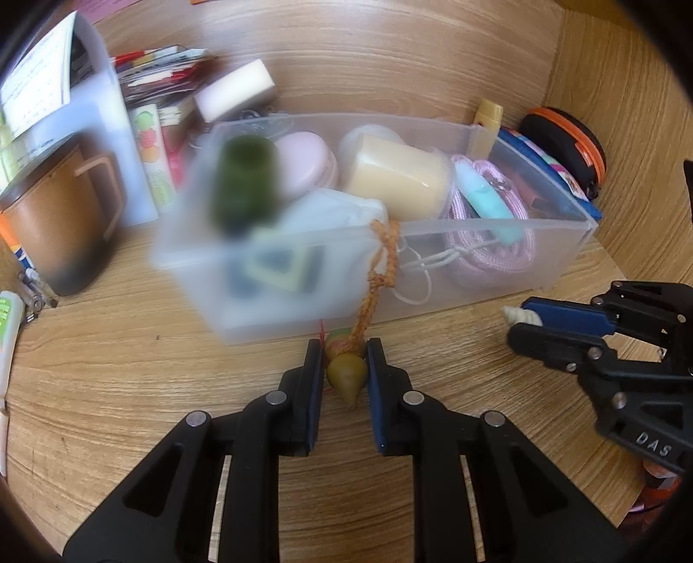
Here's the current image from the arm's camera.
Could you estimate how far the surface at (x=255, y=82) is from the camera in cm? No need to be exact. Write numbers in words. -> eighteen centimetres
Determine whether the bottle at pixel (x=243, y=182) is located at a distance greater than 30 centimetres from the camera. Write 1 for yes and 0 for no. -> 0
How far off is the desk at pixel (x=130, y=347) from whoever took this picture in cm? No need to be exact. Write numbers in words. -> twelve centimetres
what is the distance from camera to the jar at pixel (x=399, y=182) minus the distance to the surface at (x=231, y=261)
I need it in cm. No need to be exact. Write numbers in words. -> seven centimetres
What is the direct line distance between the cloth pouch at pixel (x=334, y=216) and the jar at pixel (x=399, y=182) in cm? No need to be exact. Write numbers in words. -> five centimetres
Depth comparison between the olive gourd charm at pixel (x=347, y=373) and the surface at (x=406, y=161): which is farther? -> the surface at (x=406, y=161)
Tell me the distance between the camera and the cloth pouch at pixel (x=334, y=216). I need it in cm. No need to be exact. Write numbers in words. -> fourteen centimetres
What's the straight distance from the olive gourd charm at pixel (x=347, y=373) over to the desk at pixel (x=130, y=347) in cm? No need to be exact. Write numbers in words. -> fourteen centimetres
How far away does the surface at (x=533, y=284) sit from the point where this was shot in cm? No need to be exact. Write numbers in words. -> eighteen centimetres
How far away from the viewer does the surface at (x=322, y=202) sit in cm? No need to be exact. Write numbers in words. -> fourteen centimetres
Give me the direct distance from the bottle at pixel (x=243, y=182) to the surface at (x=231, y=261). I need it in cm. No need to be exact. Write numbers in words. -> seven centimetres
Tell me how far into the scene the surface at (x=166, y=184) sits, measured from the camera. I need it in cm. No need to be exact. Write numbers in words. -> nineteen centimetres
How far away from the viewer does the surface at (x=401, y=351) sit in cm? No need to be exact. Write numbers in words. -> fifteen centimetres
